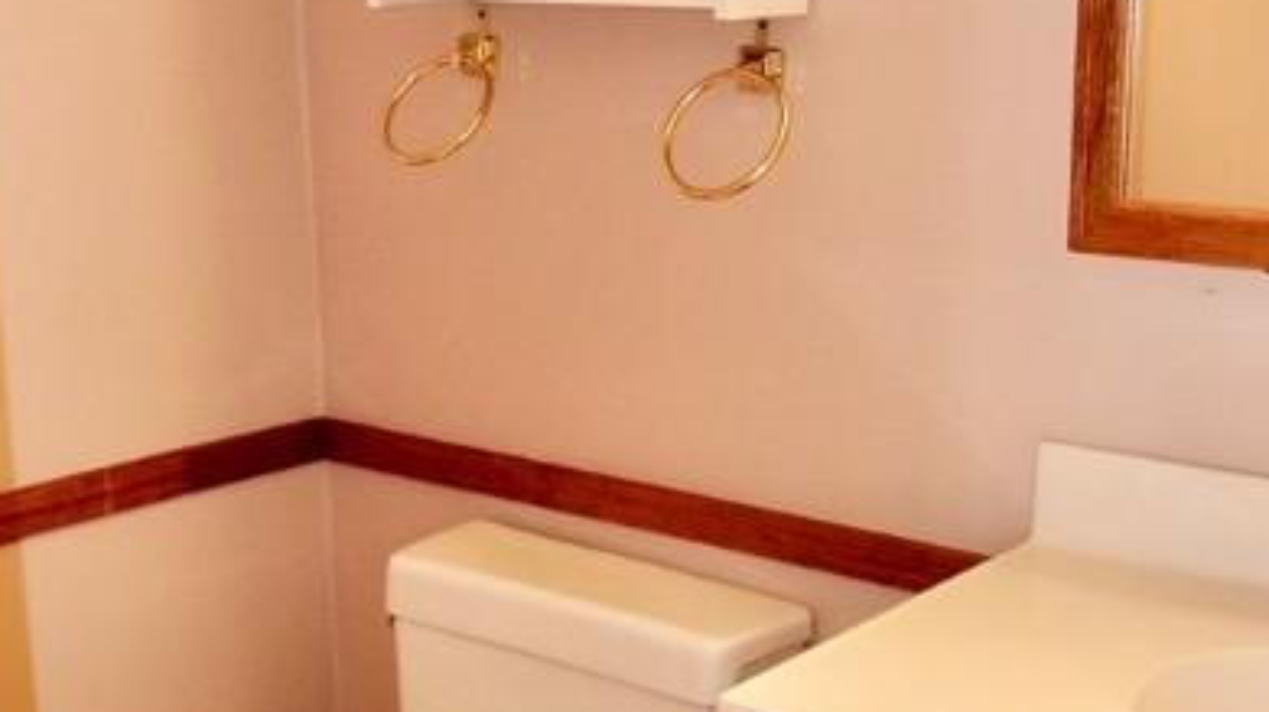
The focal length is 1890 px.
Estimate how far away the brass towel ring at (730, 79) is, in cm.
211.5
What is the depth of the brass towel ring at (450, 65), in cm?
237.7
